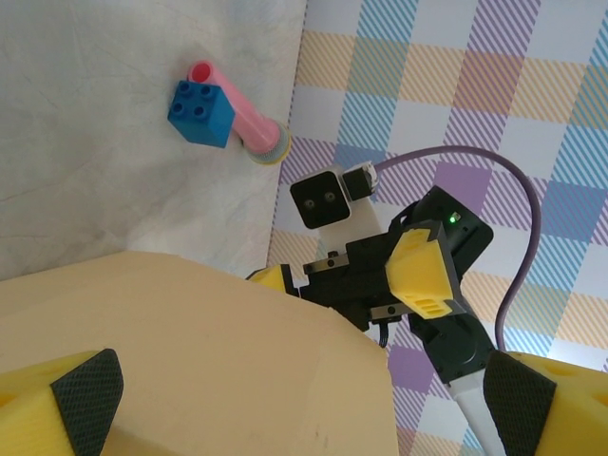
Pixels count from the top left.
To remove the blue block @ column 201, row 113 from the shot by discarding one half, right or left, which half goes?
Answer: left
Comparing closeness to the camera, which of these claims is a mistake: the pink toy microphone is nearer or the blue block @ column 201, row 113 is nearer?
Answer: the pink toy microphone is nearer
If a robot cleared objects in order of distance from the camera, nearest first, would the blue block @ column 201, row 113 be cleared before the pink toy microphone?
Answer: yes
